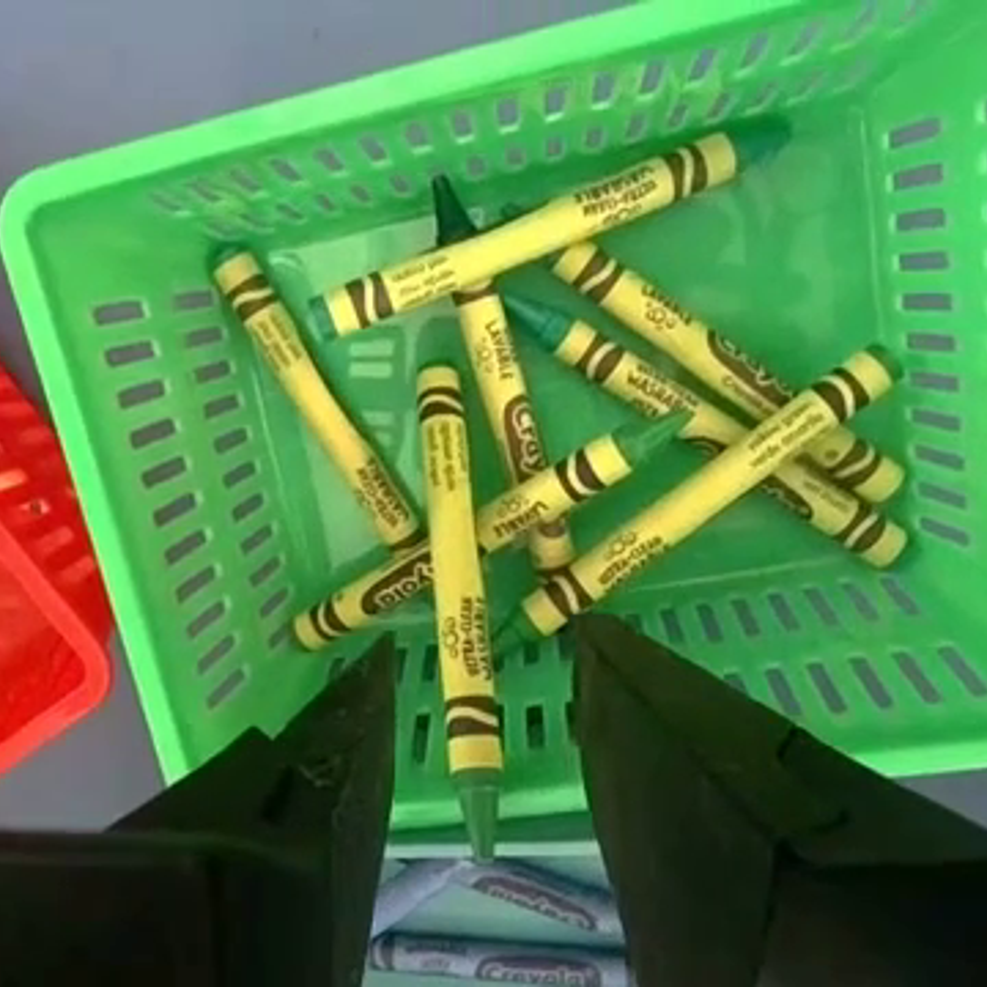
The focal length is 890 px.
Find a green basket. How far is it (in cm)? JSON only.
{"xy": [941, 231], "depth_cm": 14.3}
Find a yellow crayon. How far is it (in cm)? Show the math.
Pixel: (248, 289)
Edge pixels: (223, 250), (410, 547)
Span in pixels = sqrt((410 - 223)^2 + (547 - 250)^2) = 351 px
Physical span ≈ 7.0 cm
Distance from the camera = focal length * physical span / span in pixels = 890 * 7.0 / 351 = 17.7 cm
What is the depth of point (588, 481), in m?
0.159
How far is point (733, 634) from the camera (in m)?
0.168
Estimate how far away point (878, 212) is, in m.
0.158
